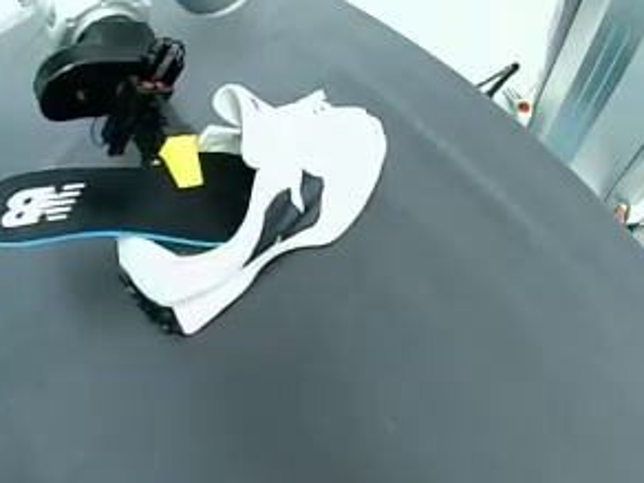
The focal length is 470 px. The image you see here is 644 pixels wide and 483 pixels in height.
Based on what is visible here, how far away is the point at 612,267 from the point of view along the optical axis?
449mm

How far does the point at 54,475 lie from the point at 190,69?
20.62 inches

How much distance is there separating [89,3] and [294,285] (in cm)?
33.2

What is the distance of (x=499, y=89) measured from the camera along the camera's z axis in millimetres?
1061

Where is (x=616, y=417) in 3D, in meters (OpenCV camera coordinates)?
(0.285, 0.147, 0.357)

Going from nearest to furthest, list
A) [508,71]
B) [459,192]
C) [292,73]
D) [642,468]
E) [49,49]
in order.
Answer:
[642,468], [459,192], [292,73], [49,49], [508,71]

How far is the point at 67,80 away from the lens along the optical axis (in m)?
0.313

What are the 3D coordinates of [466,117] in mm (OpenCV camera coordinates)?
(179, -162, 555)

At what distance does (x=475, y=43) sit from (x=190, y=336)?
214.7 centimetres

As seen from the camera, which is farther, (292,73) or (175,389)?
(292,73)

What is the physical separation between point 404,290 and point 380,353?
6.7 cm

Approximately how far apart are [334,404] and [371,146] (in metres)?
0.246

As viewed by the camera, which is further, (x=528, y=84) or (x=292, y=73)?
(x=528, y=84)

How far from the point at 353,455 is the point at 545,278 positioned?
26.1 cm

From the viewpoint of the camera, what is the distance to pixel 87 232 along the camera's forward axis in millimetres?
282

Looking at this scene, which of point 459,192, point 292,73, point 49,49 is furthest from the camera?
point 49,49

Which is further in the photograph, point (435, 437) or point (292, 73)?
point (292, 73)

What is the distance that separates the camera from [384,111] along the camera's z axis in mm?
551

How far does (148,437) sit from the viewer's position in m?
0.335

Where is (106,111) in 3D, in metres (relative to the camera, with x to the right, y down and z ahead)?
(-0.184, -0.125, 0.373)

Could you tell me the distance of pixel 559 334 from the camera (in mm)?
401

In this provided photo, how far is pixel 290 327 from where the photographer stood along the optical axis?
0.394m

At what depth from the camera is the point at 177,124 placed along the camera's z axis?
1.154ft
